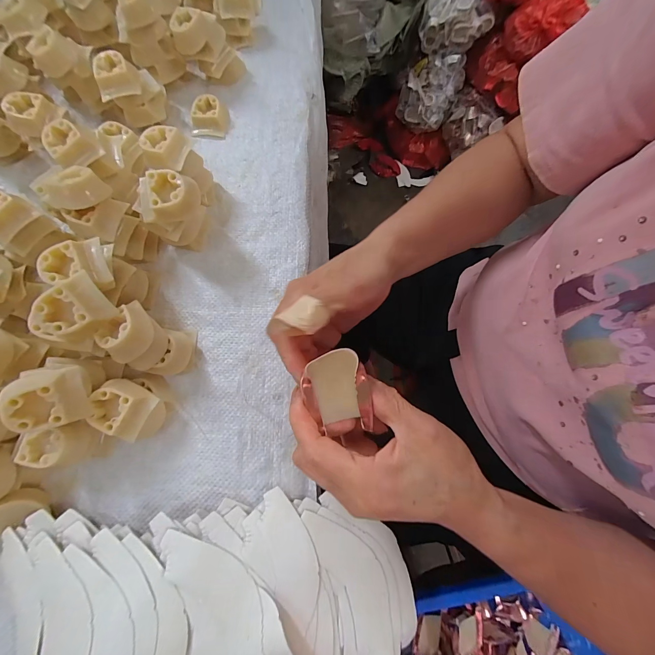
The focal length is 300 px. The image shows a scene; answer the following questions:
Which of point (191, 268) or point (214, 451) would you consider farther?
point (191, 268)

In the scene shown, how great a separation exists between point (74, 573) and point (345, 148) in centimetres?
131.9

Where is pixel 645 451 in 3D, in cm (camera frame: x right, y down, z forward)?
(16.9, 6.6, 16.0)

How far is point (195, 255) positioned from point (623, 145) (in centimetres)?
34.5

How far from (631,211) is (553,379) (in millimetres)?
115

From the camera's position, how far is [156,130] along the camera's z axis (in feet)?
0.881

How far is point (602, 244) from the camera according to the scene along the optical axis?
0.598 feet

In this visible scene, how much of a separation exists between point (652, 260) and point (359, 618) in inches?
11.85

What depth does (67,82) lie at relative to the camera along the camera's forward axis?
31.3 centimetres

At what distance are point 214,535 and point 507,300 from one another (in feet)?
0.993

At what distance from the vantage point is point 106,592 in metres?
0.208

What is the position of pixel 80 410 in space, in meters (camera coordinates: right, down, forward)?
(-0.177, 0.059, 0.215)

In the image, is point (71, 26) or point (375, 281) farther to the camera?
point (71, 26)

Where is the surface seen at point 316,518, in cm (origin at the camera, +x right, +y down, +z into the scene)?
(-0.9, 14.9, 23.5)

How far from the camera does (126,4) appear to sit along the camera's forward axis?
28.6cm

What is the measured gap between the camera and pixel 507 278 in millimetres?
276

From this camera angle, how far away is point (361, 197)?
1147 mm

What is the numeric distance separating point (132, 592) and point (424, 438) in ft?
0.751

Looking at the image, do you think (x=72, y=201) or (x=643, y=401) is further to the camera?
(x=72, y=201)

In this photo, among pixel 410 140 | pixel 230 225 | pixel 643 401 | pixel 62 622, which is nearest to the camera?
pixel 643 401

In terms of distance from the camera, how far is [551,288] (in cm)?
22.3

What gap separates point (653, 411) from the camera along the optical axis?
15.7cm

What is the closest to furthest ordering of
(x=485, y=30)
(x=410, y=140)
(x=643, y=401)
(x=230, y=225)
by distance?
(x=643, y=401) < (x=230, y=225) < (x=485, y=30) < (x=410, y=140)
